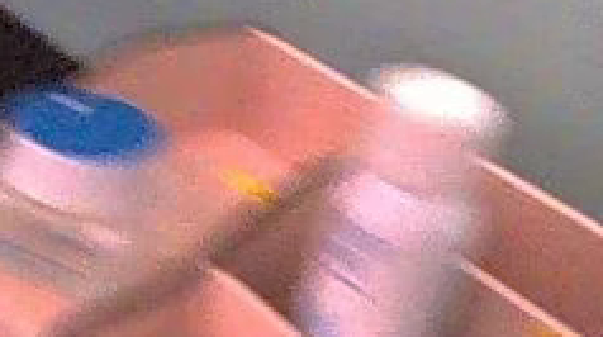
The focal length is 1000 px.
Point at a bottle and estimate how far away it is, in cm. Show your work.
Pixel: (404, 216)
Endpoints: (331, 206), (468, 250)
Span in the image = sqrt((468 - 331)^2 + (250 - 206)^2) = 144 px
Physical span ≈ 4.3 cm
Distance = focal length * physical span / span in the image = 1000 * 4.3 / 144 = 29.9 cm
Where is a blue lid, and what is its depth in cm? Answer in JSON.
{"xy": [77, 122], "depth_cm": 34.6}
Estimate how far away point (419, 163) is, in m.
0.286
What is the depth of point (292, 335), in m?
0.318
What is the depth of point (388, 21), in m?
0.530
